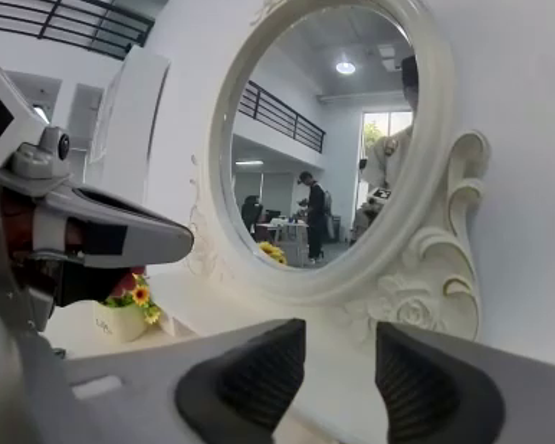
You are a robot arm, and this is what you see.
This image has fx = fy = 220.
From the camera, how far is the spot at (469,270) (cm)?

approx. 17.8 centimeters

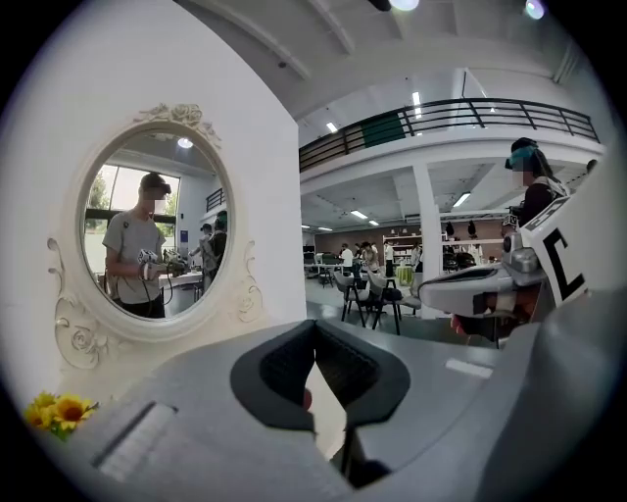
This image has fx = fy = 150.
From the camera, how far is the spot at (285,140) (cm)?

approx. 76.2 centimeters

